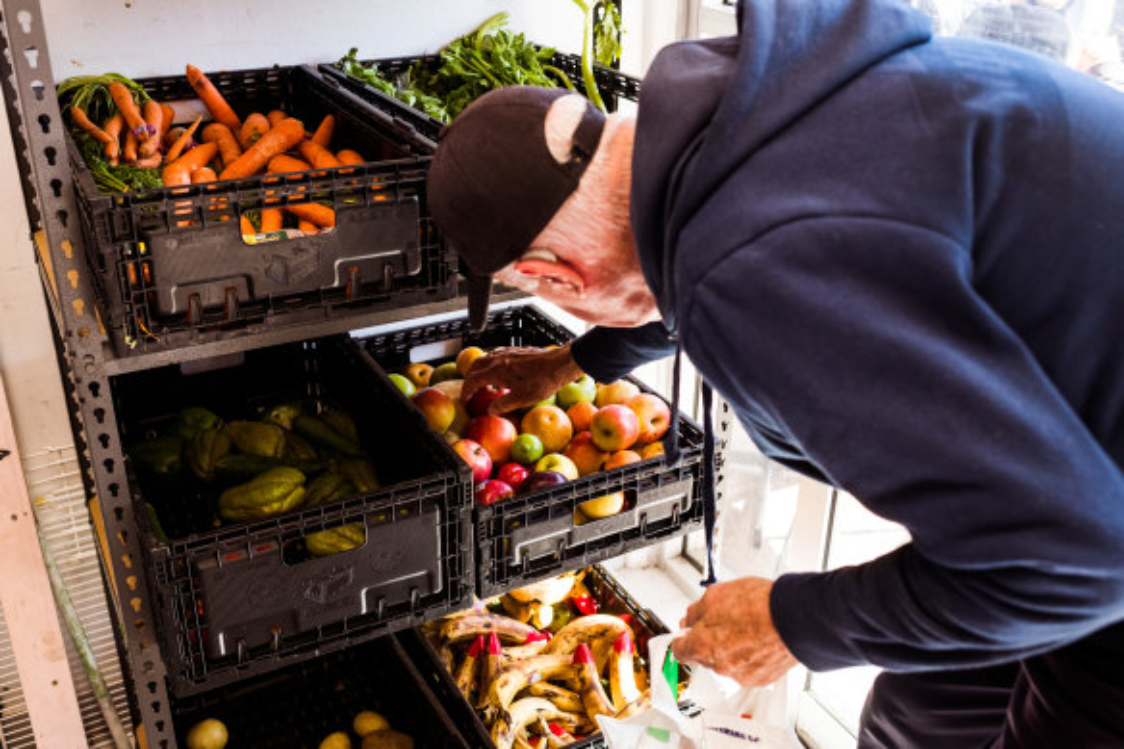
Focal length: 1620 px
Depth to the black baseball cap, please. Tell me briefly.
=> Approximately 1.45 m.
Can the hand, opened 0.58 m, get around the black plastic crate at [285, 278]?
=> yep
